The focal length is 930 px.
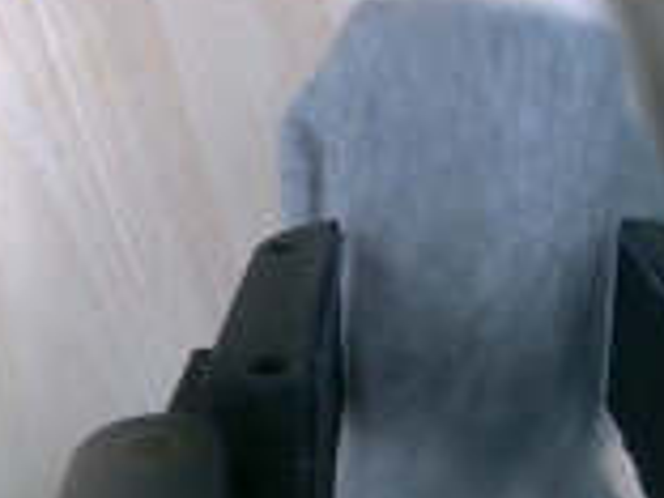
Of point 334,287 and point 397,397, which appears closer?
point 334,287

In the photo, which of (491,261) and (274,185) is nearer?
(491,261)

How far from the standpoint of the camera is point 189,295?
17.3cm

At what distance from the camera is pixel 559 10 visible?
160mm

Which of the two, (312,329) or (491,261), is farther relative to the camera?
(491,261)

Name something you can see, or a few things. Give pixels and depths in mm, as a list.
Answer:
- grey sock [466,368]: 126 mm

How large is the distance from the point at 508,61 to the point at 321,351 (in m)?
0.07

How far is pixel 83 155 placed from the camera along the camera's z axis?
0.18m

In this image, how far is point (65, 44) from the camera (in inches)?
6.95

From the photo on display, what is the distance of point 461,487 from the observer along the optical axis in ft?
0.43

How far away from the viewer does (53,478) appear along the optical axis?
0.587 feet

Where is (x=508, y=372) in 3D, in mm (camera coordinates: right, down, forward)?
(25, 17, 126)

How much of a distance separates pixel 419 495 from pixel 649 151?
7.0cm

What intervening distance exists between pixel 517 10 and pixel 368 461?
0.270 feet

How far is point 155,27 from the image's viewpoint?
0.570 feet

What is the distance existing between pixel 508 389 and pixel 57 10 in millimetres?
111

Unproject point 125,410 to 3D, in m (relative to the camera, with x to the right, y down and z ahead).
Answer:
(-0.038, 0.030, 0.176)

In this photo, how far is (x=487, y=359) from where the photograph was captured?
126 millimetres
